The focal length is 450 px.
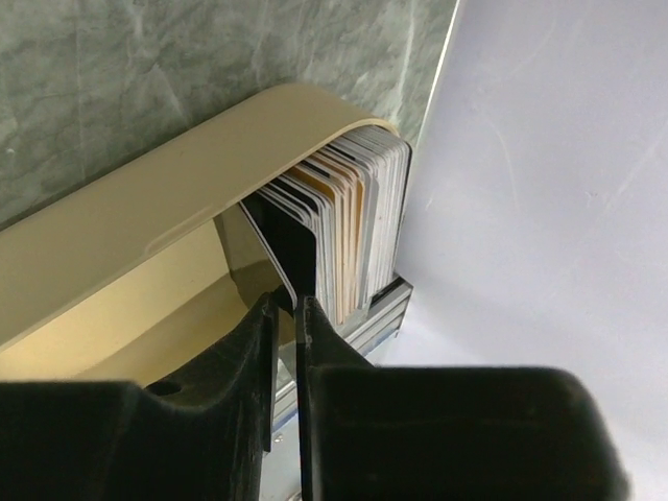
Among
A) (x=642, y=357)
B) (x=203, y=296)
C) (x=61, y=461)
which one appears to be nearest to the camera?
(x=61, y=461)

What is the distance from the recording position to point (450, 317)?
0.447 metres

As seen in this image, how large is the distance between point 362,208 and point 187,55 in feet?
0.246

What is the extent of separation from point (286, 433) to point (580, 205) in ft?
1.099

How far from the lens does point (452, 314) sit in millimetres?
441

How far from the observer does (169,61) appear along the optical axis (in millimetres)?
136

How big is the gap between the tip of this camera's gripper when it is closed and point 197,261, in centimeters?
6.7

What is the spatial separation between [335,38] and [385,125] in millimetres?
54

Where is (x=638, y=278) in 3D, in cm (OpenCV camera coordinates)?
(19.2, 1.7, 29.7)

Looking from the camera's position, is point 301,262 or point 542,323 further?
point 542,323

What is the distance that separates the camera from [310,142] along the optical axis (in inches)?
5.50

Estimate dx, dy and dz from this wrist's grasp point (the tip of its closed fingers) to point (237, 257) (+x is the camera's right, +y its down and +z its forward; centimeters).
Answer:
(-2.8, -1.5, 4.9)

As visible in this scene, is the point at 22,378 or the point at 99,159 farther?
the point at 22,378

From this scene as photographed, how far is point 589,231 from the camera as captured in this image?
30.7 centimetres

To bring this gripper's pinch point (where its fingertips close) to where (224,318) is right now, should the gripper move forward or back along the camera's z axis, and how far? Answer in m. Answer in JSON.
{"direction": "forward", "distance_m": 0.067}

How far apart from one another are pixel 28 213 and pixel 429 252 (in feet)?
1.132

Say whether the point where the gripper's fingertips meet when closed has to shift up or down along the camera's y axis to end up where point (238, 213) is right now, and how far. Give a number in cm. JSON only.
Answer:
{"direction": "up", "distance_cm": 3.1}

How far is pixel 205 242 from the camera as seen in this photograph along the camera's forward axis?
193 mm

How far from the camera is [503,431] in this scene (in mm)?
32

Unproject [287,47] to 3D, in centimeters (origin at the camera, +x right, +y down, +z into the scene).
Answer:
(-1.8, -7.6, 16.7)

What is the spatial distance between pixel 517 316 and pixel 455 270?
0.063 m

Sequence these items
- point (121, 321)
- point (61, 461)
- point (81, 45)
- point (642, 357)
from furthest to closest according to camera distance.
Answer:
point (642, 357) > point (121, 321) > point (81, 45) > point (61, 461)

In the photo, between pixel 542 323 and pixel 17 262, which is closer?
pixel 17 262

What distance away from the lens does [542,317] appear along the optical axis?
1.199 ft

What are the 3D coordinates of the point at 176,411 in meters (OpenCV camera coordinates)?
(-0.015, 0.015, 0.042)

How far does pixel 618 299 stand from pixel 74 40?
13.31 inches

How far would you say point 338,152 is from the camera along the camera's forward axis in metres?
0.148
